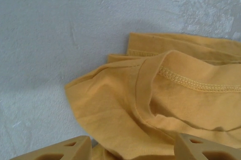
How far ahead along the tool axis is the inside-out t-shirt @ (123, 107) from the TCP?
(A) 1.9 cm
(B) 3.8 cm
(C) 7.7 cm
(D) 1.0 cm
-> B
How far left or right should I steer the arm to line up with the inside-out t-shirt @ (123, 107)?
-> 0.7 cm to the left
